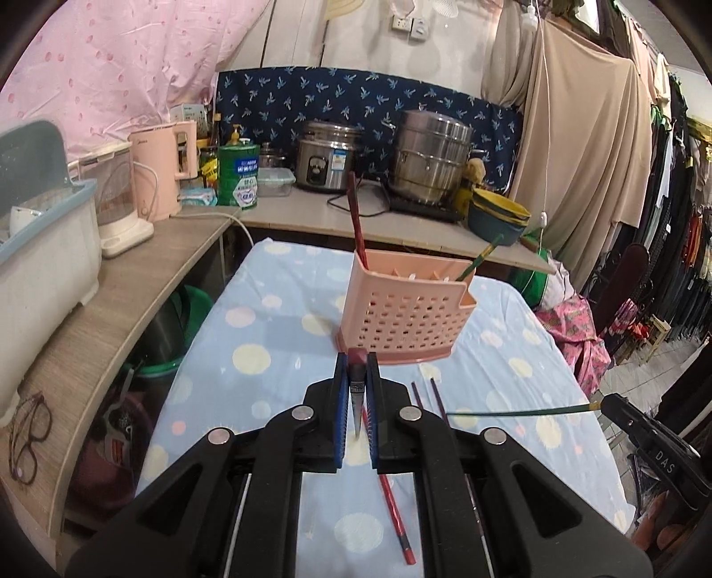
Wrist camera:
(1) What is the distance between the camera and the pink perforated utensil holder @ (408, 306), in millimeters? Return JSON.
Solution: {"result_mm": 328}
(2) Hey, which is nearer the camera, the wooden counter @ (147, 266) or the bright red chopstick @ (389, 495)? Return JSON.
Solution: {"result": "bright red chopstick"}
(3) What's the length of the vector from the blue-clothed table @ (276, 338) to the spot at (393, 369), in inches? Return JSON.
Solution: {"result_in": 6.9}
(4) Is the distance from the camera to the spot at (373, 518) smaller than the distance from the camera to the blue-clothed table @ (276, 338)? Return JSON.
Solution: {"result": true}
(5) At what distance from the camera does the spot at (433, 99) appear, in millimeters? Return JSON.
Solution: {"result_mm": 973}
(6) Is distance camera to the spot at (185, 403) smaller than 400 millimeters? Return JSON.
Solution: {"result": true}
